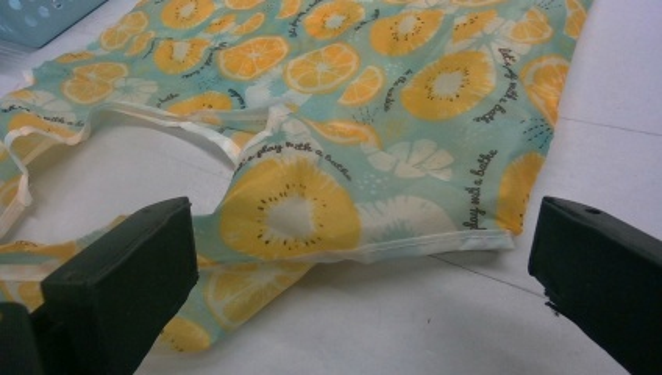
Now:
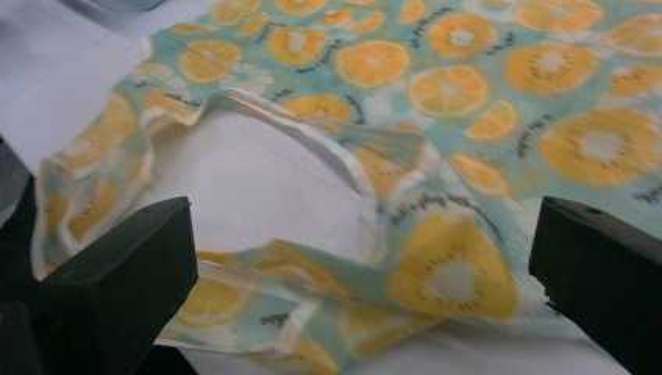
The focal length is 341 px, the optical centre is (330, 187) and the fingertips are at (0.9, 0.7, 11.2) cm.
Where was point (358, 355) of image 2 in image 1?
[228, 321]
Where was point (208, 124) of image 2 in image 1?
[96, 141]
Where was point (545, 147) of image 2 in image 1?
[406, 97]
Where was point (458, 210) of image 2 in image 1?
[294, 153]
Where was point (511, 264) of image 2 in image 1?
[356, 197]
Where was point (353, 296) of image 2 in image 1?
[210, 259]
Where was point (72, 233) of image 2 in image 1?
out of view
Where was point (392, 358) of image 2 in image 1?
[273, 320]
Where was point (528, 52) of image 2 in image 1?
[389, 21]
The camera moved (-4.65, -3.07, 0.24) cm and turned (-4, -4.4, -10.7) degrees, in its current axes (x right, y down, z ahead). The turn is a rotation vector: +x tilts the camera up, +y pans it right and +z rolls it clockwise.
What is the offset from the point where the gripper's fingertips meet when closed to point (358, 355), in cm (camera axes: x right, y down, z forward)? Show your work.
Match in image 1: (228, 321)
Lens distortion: small
With the camera's turn undone = (228, 321) rotated by (4, 4.4, 10.7) degrees = (238, 274)
Shift in x = 238 - 358 = -120 px
Pixels from centre = 238 - 330 = -92 px
Depth = (focal length * move right - pixels from centre * move ahead) / shift = (341 * (-4.65) - (-92) * 0.24) / (-120) = (-1585.65 - (-22.08)) / (-120) = -1563.57 / (-120) = 13.0 cm
Right of the camera = (x - centre x) * depth / focal length = (358 - 330) * 13.0 / 341 = 1.1 cm
Down from the camera = (y - centre y) * depth / focal length = (355 - 187) * 13.0 / 341 = 6.4 cm
Offset = (right, down, depth) - fingertips = (1.1, 6.4, 13.0) - (0.9, 0.7, 11.2) = (0.2, 5.7, 1.8) cm
If I closed now, would that point be between the fingertips? no
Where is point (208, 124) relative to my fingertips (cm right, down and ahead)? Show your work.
Match in image 1: (96, 141)
Lens distortion: small
With the camera's turn undone = (96, 141) rotated by (4, 4.4, 10.7) degrees = (143, 80)
Shift in x = 143 - 208 = -65 px
Pixels from centre = 143 - 330 = -187 px
Depth = (focal length * move right - pixels from centre * move ahead) / shift = (341 * (-4.65) - (-187) * 0.24) / (-65) = (-1585.65 - (-44.88)) / (-65) = -1540.77 / (-65) = 23.7 cm
Right of the camera = (x - centre x) * depth / focal length = (208 - 330) * 23.7 / 341 = -8.5 cm
Down from the camera = (y - centre y) * depth / focal length = (124 - 187) * 23.7 / 341 = -4.4 cm
Offset = (right, down, depth) - fingertips = (-8.5, -4.4, 23.7) - (0.9, 0.7, 11.2) = (-9.4, -5.1, 12.5) cm
If I closed now, would that point be between the fingertips? no
